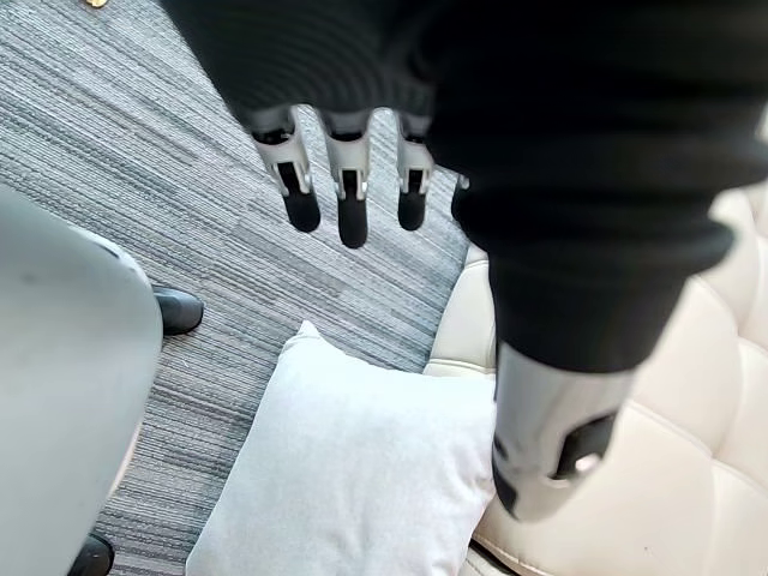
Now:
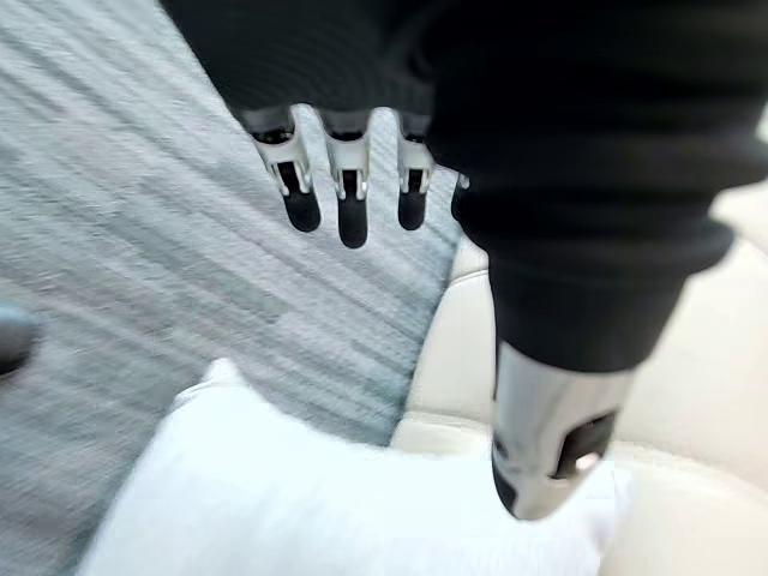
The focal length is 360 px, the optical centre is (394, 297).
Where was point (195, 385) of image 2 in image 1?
[293, 336]
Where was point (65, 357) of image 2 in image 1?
[218, 317]
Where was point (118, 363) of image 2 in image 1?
[247, 321]
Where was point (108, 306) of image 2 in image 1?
[239, 287]
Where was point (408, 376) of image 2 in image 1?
[432, 335]
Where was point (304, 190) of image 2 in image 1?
on the gripper
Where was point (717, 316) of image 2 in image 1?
hidden
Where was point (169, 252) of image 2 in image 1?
[270, 250]
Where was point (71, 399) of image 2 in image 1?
[224, 343]
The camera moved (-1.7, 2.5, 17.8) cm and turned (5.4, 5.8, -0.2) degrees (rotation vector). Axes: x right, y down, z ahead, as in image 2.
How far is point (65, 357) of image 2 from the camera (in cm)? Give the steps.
In image 1: (218, 317)
Lens distortion: small
With the camera's turn undone = (218, 317) rotated by (-5.4, -5.8, 0.2) degrees = (168, 353)
Shift in x = 168 - 65 = 103 px
Pixels from centre = 168 - 394 = -226 px
Depth = (focal length * move right - pixels from centre * move ahead) / shift = (360 * (-1.7) - (-226) * 17.8) / 103 = (-612 - (-4022.8)) / 103 = 3410.8 / 103 = 33.1 cm
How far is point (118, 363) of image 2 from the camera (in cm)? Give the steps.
In image 1: (247, 321)
Lens distortion: small
With the camera's turn undone = (247, 321) rotated by (-5.4, -5.8, 0.2) degrees = (200, 357)
Shift in x = 200 - 118 = 82 px
Pixels from centre = 200 - 394 = -194 px
Depth = (focal length * move right - pixels from centre * move ahead) / shift = (360 * (-1.7) - (-194) * 17.8) / 82 = (-612 - (-3453.2)) / 82 = 2841.2 / 82 = 34.6 cm
